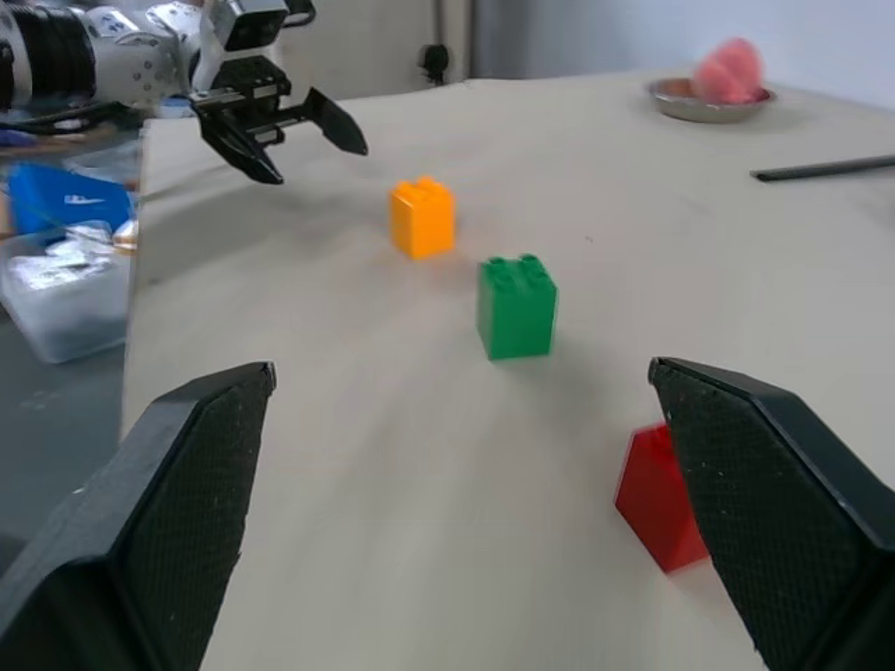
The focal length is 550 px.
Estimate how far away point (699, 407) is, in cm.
8.8
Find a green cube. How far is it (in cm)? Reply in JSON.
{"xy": [518, 290], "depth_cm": 25.2}
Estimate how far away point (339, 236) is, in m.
0.382
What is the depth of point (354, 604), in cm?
17.4
